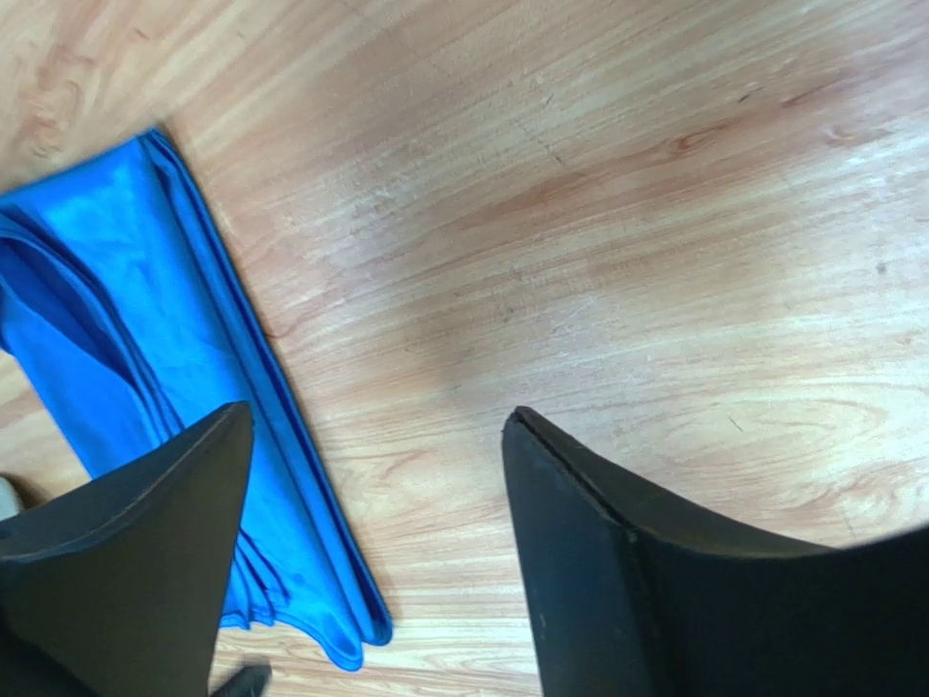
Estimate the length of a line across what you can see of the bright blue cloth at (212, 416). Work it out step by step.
Actual size ≈ 25.3 cm
Endpoints: (34, 183), (386, 642)
Size in the image = √((386 − 34)² + (642 − 183)²) = 578 px
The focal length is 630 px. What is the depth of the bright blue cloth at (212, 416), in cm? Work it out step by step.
Depth = focal length × actual size / size in the image = 630 × 25.3 / 578 = 27.6 cm
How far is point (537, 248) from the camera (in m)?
0.174
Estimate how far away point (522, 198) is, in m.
0.169
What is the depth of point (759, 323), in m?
0.155
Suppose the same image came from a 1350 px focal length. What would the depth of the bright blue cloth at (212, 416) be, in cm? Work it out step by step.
Depth = focal length × actual size / size in the image = 1350 × 25.3 / 578 = 59.1 cm
